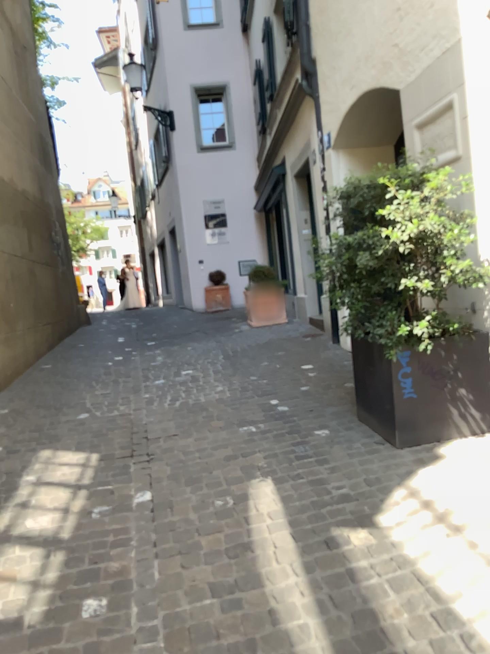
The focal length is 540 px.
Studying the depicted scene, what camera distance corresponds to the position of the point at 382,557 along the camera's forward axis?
2.10 meters

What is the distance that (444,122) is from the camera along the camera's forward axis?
3439mm

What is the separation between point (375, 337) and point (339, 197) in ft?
3.04

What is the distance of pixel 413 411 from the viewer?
3.09m

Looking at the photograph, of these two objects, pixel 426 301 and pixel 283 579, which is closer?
pixel 283 579

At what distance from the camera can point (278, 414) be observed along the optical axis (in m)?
3.97

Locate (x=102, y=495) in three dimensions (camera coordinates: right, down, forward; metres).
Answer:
(-0.77, 0.92, 2.88)

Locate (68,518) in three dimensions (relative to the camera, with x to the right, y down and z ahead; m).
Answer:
(-0.88, 0.96, 2.65)

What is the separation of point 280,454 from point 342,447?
1.21ft

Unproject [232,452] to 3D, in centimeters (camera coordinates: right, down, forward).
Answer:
(-9, 79, 335)

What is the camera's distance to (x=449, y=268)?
2.76 meters

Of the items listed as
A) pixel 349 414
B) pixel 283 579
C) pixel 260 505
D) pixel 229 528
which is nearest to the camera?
pixel 283 579

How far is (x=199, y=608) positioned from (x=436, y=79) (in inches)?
131

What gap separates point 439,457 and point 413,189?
5.01 feet

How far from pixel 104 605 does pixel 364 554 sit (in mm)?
1026

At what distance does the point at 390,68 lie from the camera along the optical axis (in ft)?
13.3

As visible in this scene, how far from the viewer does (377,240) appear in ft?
9.56

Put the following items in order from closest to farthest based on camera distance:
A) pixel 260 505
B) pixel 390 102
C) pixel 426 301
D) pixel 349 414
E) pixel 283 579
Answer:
1. pixel 283 579
2. pixel 260 505
3. pixel 426 301
4. pixel 349 414
5. pixel 390 102

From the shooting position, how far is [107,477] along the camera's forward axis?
10.2ft

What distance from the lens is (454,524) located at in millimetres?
2258

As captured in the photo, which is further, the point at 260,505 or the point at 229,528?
the point at 260,505

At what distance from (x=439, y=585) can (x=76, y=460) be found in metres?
2.31

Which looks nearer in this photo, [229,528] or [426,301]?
[229,528]
